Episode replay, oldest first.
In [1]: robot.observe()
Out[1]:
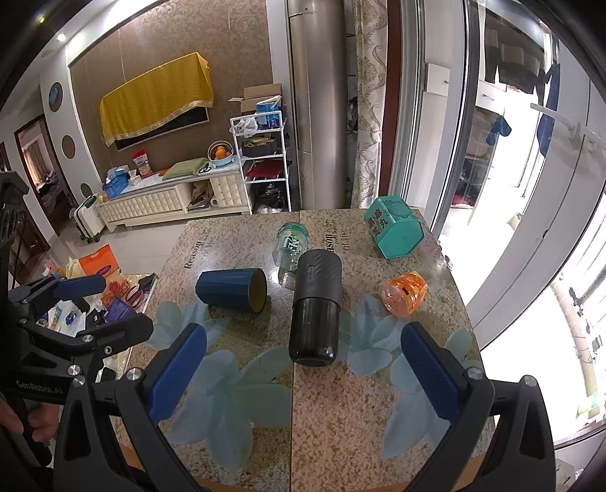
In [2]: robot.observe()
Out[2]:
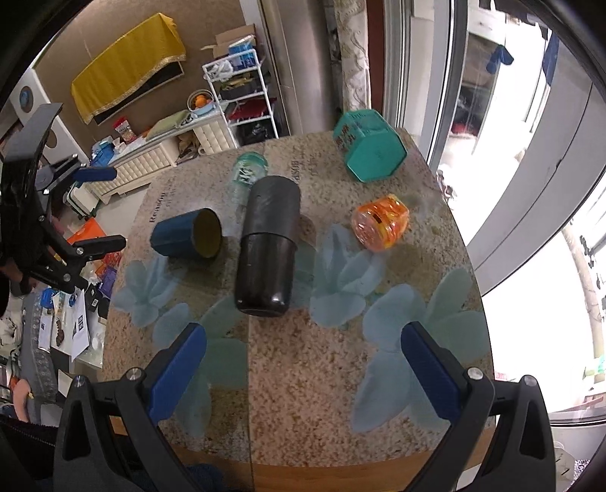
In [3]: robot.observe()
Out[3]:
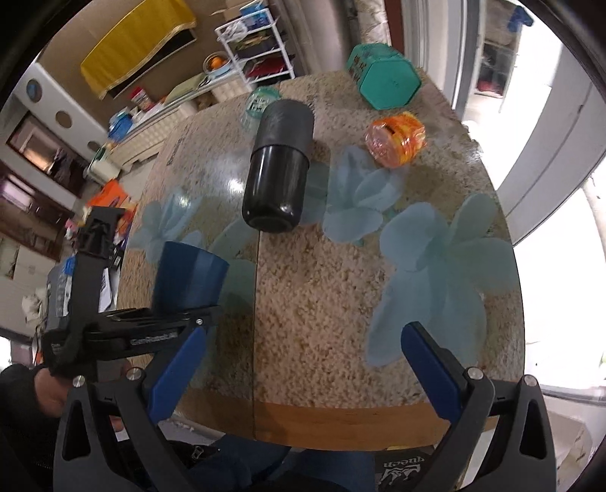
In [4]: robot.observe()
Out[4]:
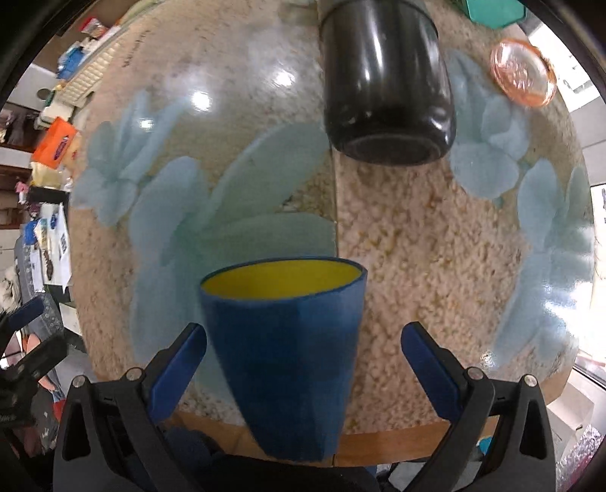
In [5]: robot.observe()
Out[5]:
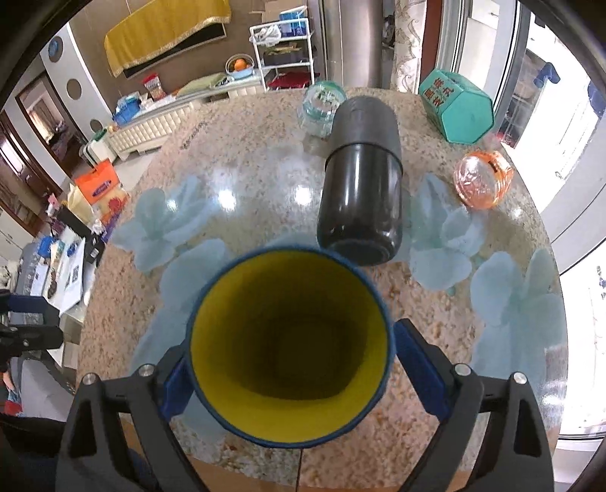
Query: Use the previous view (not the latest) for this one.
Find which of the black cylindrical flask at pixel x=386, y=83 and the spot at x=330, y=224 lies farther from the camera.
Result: spot at x=330, y=224
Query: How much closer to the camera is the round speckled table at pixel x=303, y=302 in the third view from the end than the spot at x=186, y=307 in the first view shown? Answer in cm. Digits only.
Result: 15.5
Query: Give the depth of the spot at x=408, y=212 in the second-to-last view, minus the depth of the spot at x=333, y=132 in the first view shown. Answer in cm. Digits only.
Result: -117.7
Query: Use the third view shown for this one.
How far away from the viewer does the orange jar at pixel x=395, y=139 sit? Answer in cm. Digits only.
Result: 21.9
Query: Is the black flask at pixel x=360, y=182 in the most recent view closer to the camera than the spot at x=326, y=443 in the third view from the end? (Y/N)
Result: Y
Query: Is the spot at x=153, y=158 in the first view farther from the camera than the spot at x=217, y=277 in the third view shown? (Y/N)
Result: Y
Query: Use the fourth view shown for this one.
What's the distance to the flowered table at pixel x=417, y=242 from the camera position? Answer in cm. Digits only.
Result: 13.2
